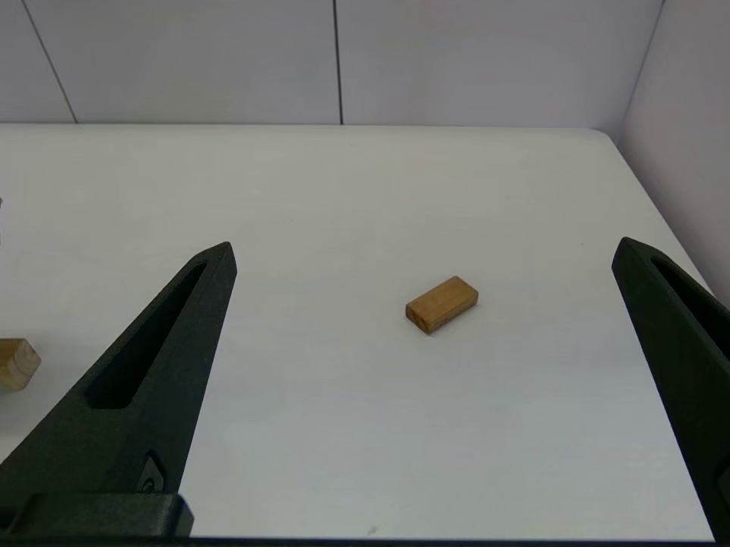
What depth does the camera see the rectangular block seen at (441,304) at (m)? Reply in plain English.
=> The range from the camera to the rectangular block seen at (441,304) is 0.430 metres.
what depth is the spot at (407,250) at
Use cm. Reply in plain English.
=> The camera sees the spot at (407,250) at a depth of 51.5 centimetres.
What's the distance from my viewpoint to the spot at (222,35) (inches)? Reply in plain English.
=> The spot at (222,35) has a depth from the camera of 26.1 inches.
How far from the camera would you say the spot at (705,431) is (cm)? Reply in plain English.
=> The camera is separated from the spot at (705,431) by 8.5 centimetres.
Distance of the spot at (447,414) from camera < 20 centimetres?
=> no
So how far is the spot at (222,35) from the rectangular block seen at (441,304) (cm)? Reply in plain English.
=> The estimated distance from the rectangular block seen at (441,304) to the spot at (222,35) is 49.2 centimetres.
